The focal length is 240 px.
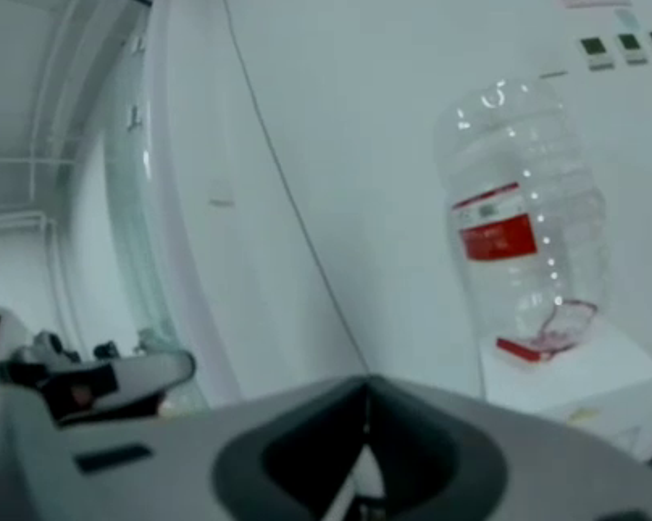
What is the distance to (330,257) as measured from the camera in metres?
0.668

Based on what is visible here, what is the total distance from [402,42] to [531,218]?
0.573 metres

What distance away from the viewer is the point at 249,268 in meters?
0.805

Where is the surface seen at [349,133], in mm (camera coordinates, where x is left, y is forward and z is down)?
(-54, 590, -332)

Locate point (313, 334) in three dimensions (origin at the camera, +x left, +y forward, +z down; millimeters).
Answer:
(40, 735, 228)

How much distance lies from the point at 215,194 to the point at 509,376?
89.9cm

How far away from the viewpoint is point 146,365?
14.8cm

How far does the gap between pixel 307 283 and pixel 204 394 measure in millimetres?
435

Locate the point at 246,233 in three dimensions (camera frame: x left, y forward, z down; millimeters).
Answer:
(266, 801, -90)

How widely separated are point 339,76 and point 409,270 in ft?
1.832

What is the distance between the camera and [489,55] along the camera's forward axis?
390mm

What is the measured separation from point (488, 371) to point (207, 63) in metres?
1.346

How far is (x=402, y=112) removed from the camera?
0.518 meters

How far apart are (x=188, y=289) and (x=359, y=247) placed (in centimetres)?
46.3

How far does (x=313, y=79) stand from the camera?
2.013ft

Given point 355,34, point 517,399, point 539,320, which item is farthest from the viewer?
point 355,34

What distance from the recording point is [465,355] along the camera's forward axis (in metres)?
0.531

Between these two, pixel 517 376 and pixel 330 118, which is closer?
pixel 517 376

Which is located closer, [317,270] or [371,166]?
[371,166]

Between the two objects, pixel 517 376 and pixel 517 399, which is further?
pixel 517 376

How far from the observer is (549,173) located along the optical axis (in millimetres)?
219

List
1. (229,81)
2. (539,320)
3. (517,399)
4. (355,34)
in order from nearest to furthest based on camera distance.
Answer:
(517,399)
(539,320)
(355,34)
(229,81)

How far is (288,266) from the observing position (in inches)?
29.10
